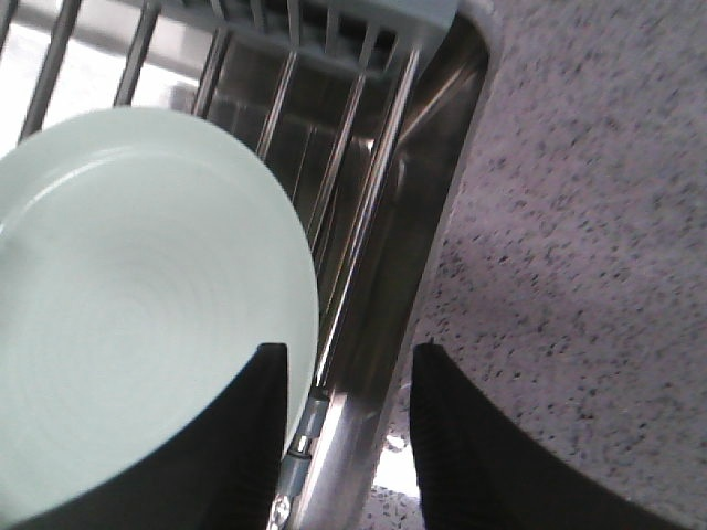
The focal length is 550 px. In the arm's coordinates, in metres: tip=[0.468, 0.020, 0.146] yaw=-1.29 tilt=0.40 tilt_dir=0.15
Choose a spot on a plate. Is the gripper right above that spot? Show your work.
Plate: pixel (156, 260)
Spot straight below the gripper: (337, 330)
Error right in the image ≈ -0.076 m
Error up in the image ≈ 0.026 m
Image right, in the arm's axes = (cos(yaw), sin(yaw)) = (cos(-1.29), sin(-1.29)) = (0.277, -0.961)
Image up, in the arm's axes = (-sin(yaw), cos(yaw)) = (0.961, 0.277)
Move = error right × image right + error up × image up = -0.076 × (0.277, -0.961) + 0.026 × (0.961, 0.277) = (0.004, 0.080) m
Target = tip + move = (0.468, 0.020) + (0.004, 0.080) = (0.472, 0.100) m
Distance to move = √(0.004² + 0.080²) = 0.080 m
Lined up (within 0.02 m)? 0.080 ≥ 0.02, so no
